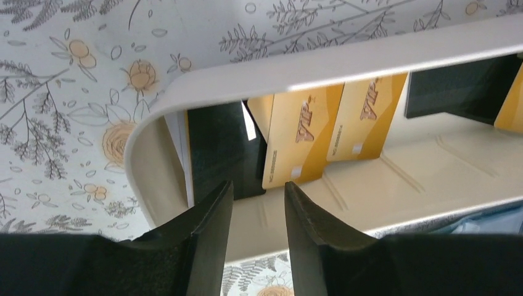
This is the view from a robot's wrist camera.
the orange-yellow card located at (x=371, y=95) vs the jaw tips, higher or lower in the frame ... higher
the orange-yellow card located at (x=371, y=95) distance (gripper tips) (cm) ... 11
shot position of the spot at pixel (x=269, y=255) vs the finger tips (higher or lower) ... lower
